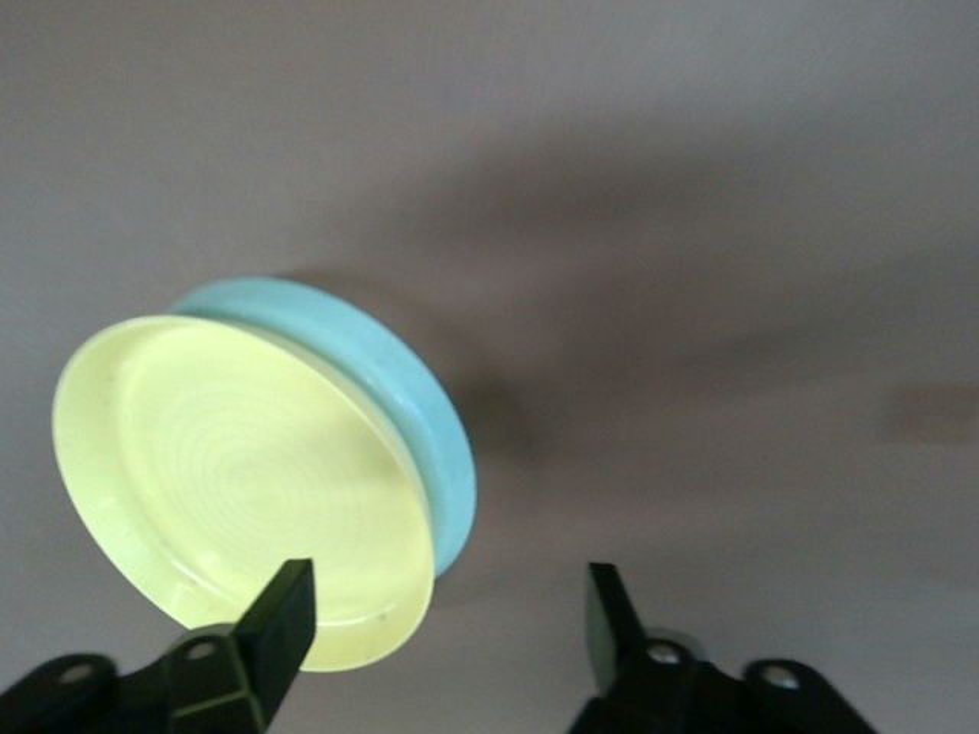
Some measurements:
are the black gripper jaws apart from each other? yes, they're open
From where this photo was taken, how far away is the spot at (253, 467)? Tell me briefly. 255 mm from the camera.
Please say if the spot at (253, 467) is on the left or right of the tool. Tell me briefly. Left for the spot at (253, 467).
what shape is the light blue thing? round
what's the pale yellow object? a plate
